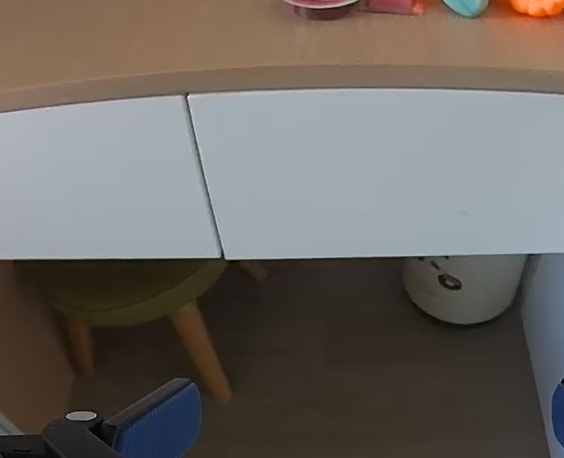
Estimate the camera's range to the spot at (52, 203). Answer in inches. Just the number.
Answer:
16.6
Not the pixel distance, the real one: how far is the spot at (52, 203) from the spot at (290, 111), in inches? Just the number.
Answer:
8.3
The spot at (481, 435) and the spot at (290, 111): which one is nearer to the camera?
Answer:
spot at (290, 111)
Need depth of the spot at (439, 120) from the camera. Answer in inches. Just the number.
Answer:
13.4
